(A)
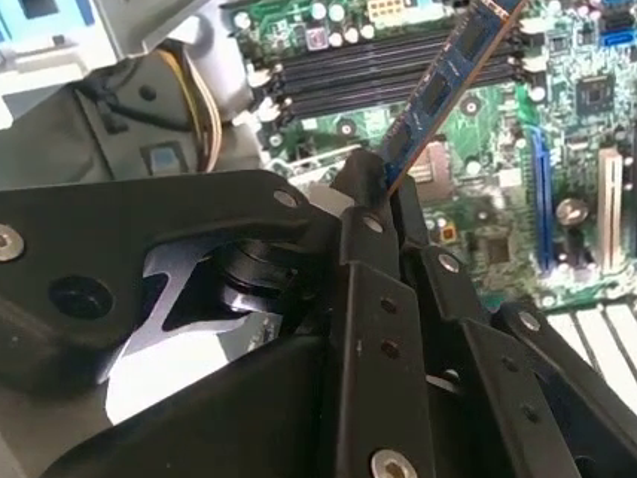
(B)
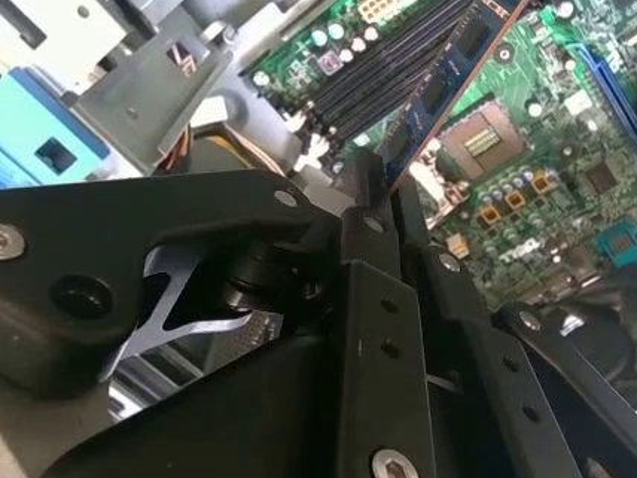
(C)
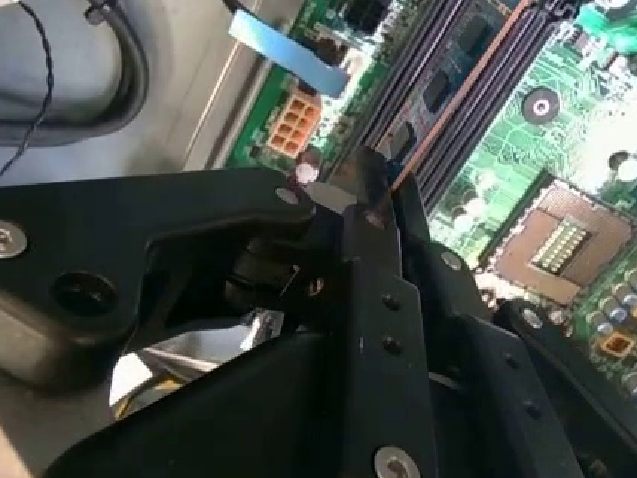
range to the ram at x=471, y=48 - 16.6 cm.
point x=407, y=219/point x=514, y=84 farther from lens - Point x=514, y=84.
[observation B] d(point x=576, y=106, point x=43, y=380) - 33.4 cm.
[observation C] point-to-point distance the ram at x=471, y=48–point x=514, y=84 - 1.8 cm.
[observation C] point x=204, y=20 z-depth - 18.4 cm.
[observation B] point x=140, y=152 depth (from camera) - 22.0 cm.
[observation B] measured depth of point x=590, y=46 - 31.3 cm.
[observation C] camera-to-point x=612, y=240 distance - 20.2 cm.
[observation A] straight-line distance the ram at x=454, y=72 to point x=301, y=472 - 10.0 cm.
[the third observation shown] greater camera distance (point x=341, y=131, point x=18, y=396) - Point x=341, y=131.
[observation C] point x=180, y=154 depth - 20.7 cm.
